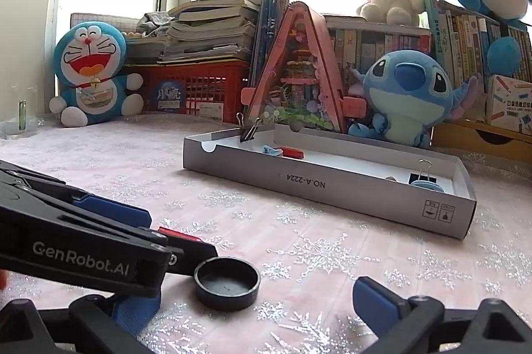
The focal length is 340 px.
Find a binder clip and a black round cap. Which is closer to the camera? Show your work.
Binder clip: at (247, 131), depth: about 47.1 cm
Black round cap: at (227, 283), depth: about 17.2 cm
Compare the depths: 17.2 < 47.1
Closer to the camera: black round cap
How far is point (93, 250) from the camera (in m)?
0.101
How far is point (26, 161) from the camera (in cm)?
37.3
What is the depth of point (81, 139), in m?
0.512
